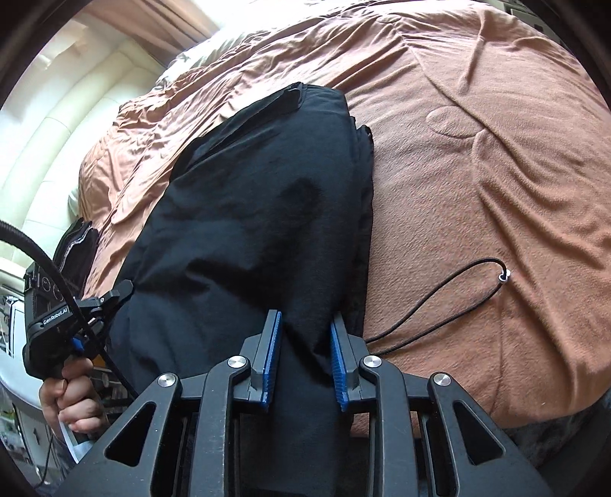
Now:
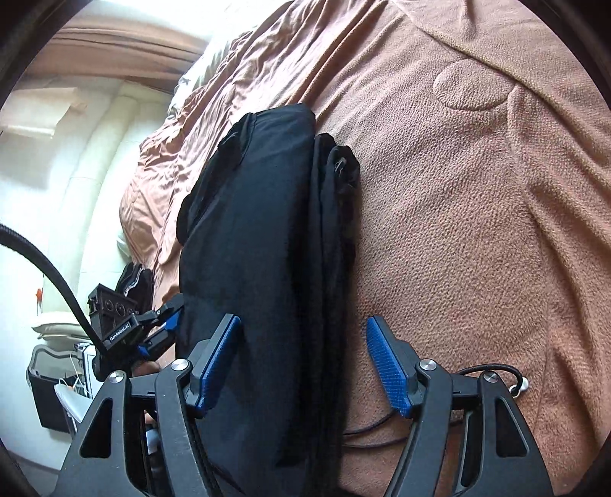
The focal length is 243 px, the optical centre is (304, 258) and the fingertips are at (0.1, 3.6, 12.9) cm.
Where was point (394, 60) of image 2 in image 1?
[401, 93]
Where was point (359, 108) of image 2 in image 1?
[367, 117]
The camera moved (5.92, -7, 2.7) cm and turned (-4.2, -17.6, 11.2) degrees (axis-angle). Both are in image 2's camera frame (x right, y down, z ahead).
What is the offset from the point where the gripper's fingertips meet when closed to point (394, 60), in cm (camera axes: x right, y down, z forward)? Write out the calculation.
In image 1: (401, 93)
Lens distortion: significant, but it mostly cancels in the depth
Corrected for the turn = (401, 93) rotated by (4.2, 17.6, -11.2) degrees = (465, 3)
Shift in x = 465 - 394 = 71 px
Pixels from centre = 465 - 304 = 161 px
Depth = (focal length * move right - pixels from centre * move ahead) / shift = (243 * 5.92 - 161 * 2.7) / 71 = (1438.56 - 434.7) / 71 = 1003.86 / 71 = 14.1 cm
Right of the camera: about 7.6 cm
Down from the camera: about -16.6 cm
From the fingertips = (right, down, depth) - fingertips = (7.6, -16.6, 14.1) - (0.1, 3.6, 12.9) = (7.5, -20.2, 1.2) cm
Is that point where the fingertips would close? no
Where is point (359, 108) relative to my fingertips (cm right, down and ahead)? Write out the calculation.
In image 1: (367, 117)
Lens distortion: significant, but it mostly cancels in the depth
Corrected for the turn = (367, 117) rotated by (4.2, 17.6, -11.2) degrees = (424, 53)
Shift in x = 424 - 359 = 65 px
Pixels from centre = 424 - 304 = 120 px
Depth = (focal length * move right - pixels from centre * move ahead) / shift = (243 * 5.92 - 120 * 2.7) / 65 = (1438.56 - 324) / 65 = 1114.56 / 65 = 17.1 cm
Right of the camera: about 4.6 cm
Down from the camera: about -12.6 cm
From the fingertips = (right, down, depth) - fingertips = (4.6, -12.6, 17.1) - (0.1, 3.6, 12.9) = (4.5, -16.2, 4.2) cm
Is that point where the fingertips would close? no
